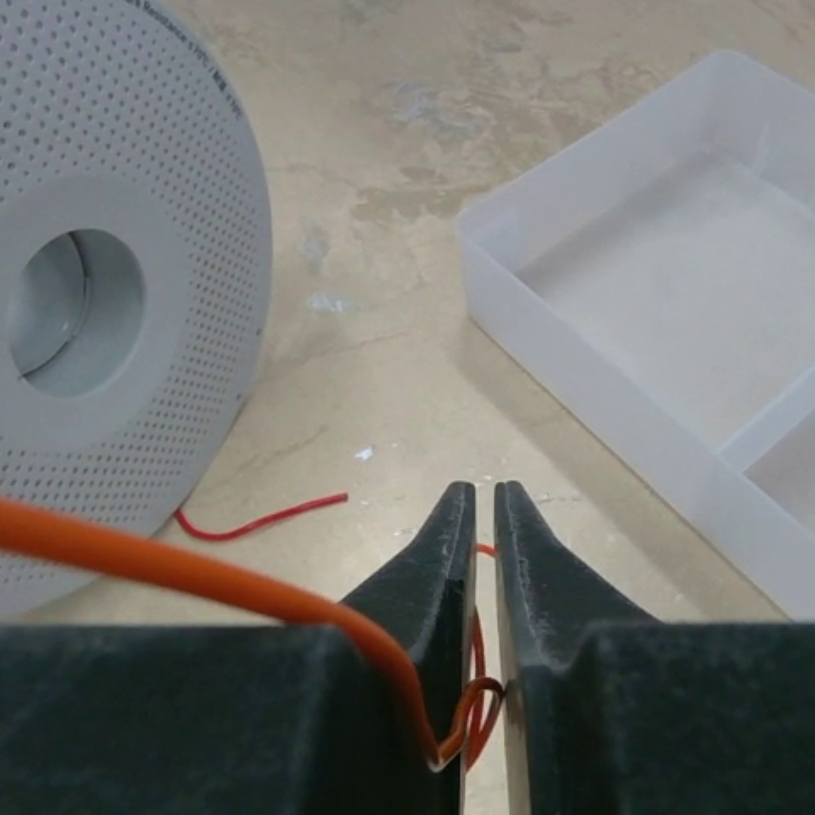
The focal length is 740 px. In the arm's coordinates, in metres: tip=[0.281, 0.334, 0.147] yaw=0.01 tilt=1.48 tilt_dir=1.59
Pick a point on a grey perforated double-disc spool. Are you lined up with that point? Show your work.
Grey perforated double-disc spool: pixel (14, 221)
Where the gripper would land if it went straight down: (519, 670)
Gap right in the picture ~ -0.128 m
Gap up in the picture ~ 0.084 m
Picture right, in the arm's axes = (cos(yaw), sin(yaw)) = (cos(0.01), sin(0.01)) = (1.000, 0.010)
Picture up, in the arm's axes = (-sin(yaw), cos(yaw)) = (-0.010, 1.000)
Move = gap right * picture right + gap up * picture up = -0.128 * (1.000, 0.010) + 0.084 * (-0.010, 1.000) = (-0.129, 0.083) m
New position = tip + move = (0.281, 0.334) + (-0.129, 0.083) = (0.152, 0.417) m
Distance to move = sqrt((-0.129)**2 + 0.083**2) = 0.153 m
Lined up (within 0.02 m)? 0.153 >= 0.02, so no
